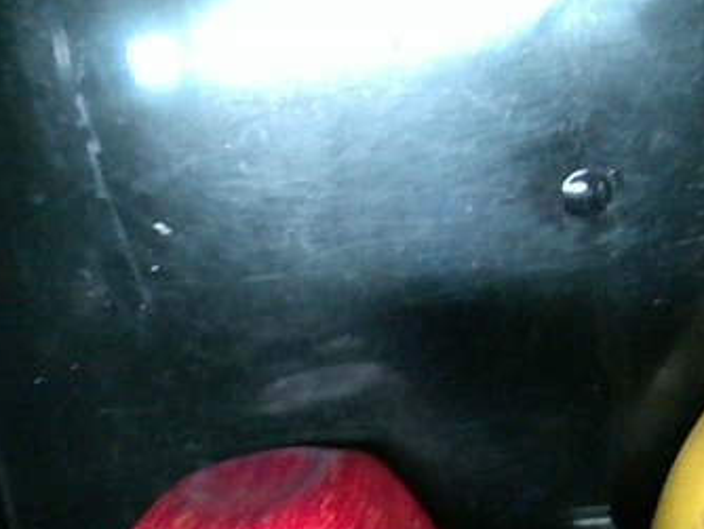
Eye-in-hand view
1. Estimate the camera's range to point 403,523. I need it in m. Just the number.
0.148
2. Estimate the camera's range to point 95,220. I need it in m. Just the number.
0.191
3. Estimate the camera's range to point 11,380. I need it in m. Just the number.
0.198
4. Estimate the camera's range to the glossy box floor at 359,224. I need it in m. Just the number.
0.184
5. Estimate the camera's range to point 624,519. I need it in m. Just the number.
0.185
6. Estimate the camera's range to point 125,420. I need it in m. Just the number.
0.197
